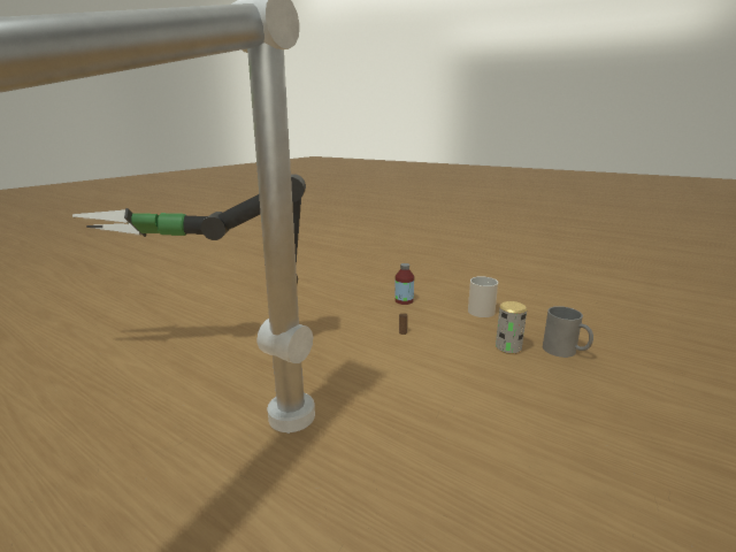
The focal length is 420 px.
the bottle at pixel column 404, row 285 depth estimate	1349 millimeters
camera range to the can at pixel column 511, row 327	1052 millimeters
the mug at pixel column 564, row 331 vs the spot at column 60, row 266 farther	the spot at column 60, row 266
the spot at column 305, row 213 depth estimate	2725 millimeters
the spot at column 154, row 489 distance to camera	692 millimeters
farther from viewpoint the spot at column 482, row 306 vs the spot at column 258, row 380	the spot at column 482, row 306
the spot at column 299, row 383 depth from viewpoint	810 millimeters
